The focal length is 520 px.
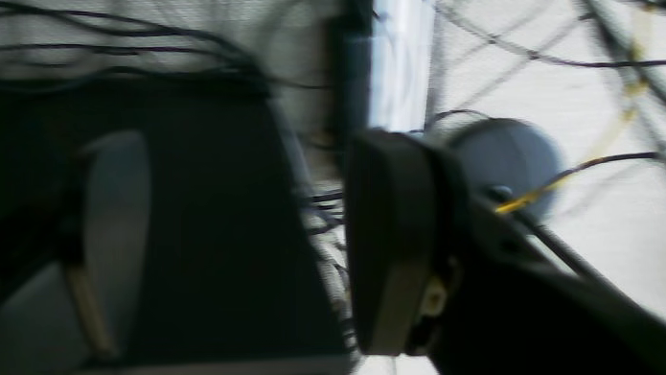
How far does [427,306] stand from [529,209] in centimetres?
83.8

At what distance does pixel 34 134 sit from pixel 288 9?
344 millimetres

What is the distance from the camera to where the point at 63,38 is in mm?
622

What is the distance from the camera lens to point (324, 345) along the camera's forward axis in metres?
0.274

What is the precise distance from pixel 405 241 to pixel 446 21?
693 millimetres

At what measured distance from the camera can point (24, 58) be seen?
24.46 inches

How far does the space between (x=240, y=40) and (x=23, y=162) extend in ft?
1.077

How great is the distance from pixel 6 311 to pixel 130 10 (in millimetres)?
640

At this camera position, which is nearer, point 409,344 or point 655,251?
point 409,344

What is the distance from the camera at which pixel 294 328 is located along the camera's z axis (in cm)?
28.1

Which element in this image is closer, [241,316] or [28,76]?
[241,316]

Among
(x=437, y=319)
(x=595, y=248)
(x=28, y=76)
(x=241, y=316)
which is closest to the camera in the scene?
(x=437, y=319)

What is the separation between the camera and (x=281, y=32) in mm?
669

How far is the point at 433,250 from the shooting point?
0.088 m

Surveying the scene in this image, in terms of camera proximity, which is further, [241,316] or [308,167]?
[308,167]

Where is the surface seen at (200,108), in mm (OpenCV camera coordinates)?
(-147, -87, 561)

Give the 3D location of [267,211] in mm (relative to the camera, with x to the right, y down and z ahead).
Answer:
(-49, 18, 382)

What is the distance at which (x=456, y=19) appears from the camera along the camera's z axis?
731 millimetres

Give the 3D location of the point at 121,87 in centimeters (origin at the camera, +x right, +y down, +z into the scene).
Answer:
(-26.4, -12.4, 62.1)

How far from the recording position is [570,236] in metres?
1.004

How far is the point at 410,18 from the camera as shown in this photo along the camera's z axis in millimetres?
659

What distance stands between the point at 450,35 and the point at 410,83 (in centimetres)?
9.4

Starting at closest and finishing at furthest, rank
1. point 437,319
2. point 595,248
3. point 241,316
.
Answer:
1. point 437,319
2. point 241,316
3. point 595,248
